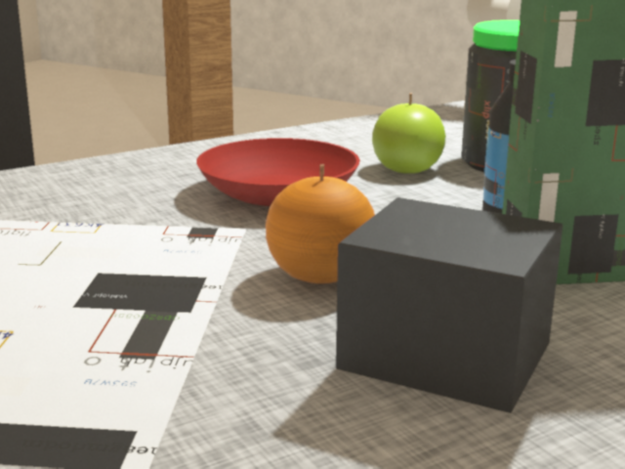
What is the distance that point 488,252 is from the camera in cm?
44.1

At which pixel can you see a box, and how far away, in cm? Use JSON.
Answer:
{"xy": [447, 300], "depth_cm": 43.5}

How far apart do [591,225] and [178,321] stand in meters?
0.259

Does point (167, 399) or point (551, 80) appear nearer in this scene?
point (167, 399)

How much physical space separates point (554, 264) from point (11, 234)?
1.263 feet

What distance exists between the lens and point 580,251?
0.574m

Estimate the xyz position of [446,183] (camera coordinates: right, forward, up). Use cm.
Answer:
(11.3, 77.2, 4.3)

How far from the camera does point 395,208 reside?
1.638 ft

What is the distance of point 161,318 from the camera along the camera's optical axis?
1.741 feet

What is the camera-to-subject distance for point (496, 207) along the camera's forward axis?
0.672m

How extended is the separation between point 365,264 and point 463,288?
0.163 feet

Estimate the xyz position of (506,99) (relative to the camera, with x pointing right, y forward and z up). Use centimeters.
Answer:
(13.7, 65.2, 9.6)

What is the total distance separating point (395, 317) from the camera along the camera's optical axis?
1.480ft

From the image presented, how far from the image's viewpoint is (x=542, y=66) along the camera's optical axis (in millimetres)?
527

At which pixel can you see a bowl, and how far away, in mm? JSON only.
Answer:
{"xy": [272, 166], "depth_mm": 780}

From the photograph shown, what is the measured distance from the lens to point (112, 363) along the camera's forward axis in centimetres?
48.0

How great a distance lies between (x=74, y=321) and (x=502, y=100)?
33.6 cm
